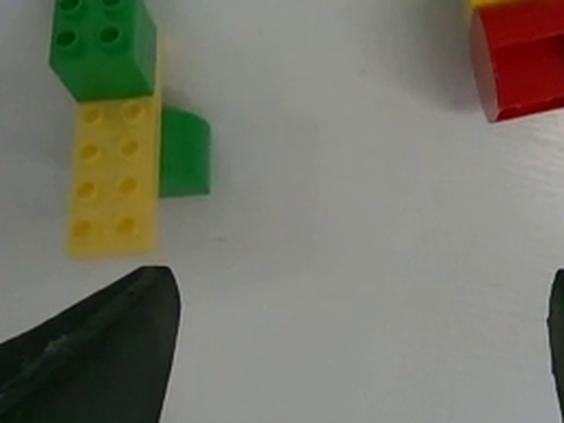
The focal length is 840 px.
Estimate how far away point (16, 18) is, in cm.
35.2
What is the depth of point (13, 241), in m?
0.363
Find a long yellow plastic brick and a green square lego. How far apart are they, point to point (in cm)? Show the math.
Long yellow plastic brick: pixel (112, 222), depth: about 30.8 cm
Green square lego: pixel (101, 56), depth: about 30.4 cm
Gap across the image: about 6.0 cm
Depth gap = 30.8 - 30.4 = 0.4 cm
Distance = sqrt(gap across the image^2 + depth gap^2) = sqrt(6.0^2 + 0.4^2) = 6.0 cm
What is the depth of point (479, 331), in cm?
36.9
